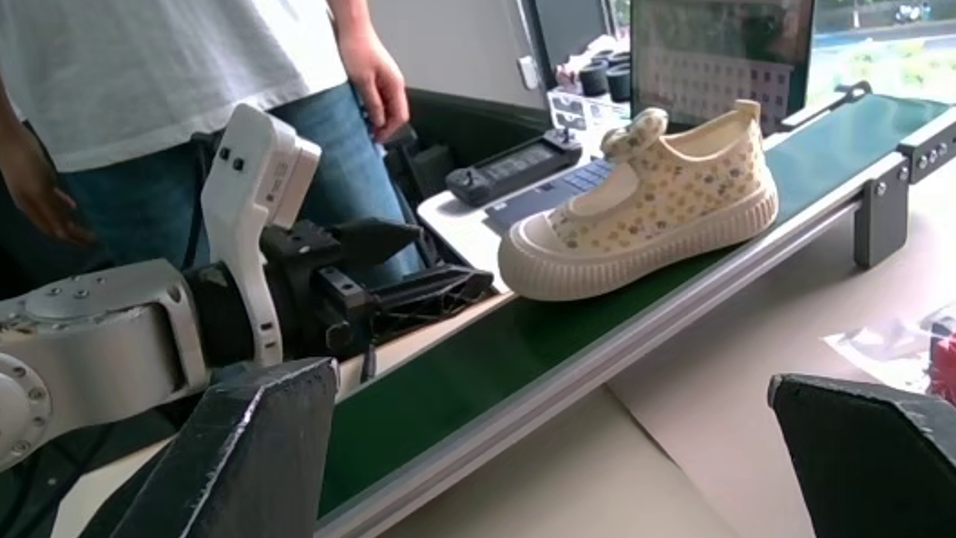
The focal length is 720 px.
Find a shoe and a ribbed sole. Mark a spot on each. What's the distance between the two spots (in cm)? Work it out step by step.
Shoe: pixel (685, 194), depth ~ 38.4 cm
Ribbed sole: pixel (540, 276), depth ~ 38.7 cm
Offset across the image ~ 8.9 cm
Depth offset = 38.7 - 38.4 = 0.3 cm
Distance = sqrt(offset across the image**2 + depth offset**2) = sqrt(8.9**2 + 0.3**2) = 8.9 cm
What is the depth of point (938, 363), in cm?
32.5
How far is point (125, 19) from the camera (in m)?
0.746
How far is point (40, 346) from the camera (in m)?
0.259
